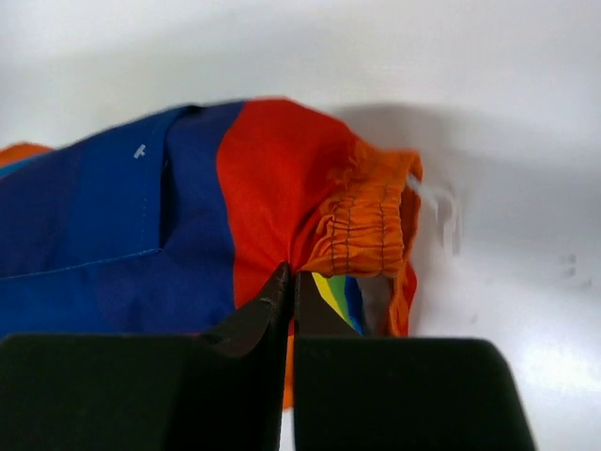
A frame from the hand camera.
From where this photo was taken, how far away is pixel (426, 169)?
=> Somewhere near 31.1 centimeters.
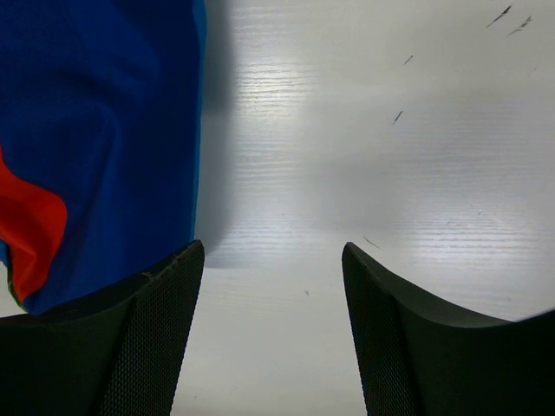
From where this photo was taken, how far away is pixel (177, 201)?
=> Somewhere near 22.8 centimeters.
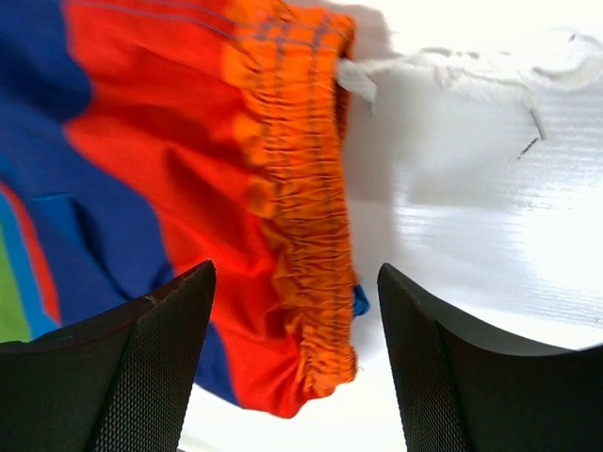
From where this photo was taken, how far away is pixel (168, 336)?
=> Somewhere near 10.4 centimeters.
